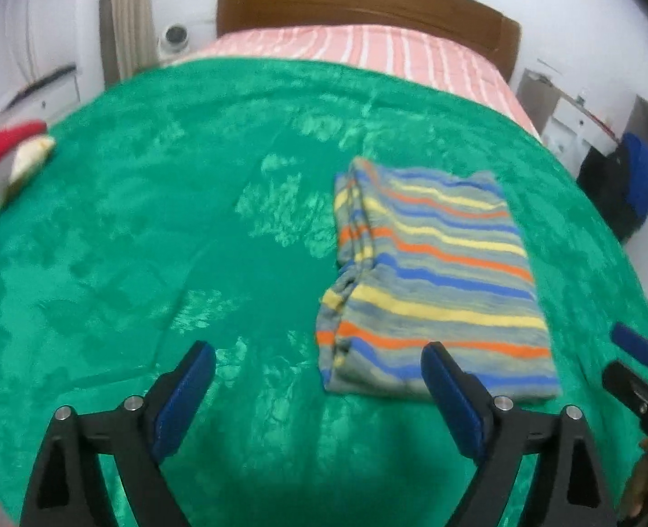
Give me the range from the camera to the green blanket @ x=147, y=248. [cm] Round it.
21
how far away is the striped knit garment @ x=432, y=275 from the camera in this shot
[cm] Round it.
21
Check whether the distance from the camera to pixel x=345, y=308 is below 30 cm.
yes
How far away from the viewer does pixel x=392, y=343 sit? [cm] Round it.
17
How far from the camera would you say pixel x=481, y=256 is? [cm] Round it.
23
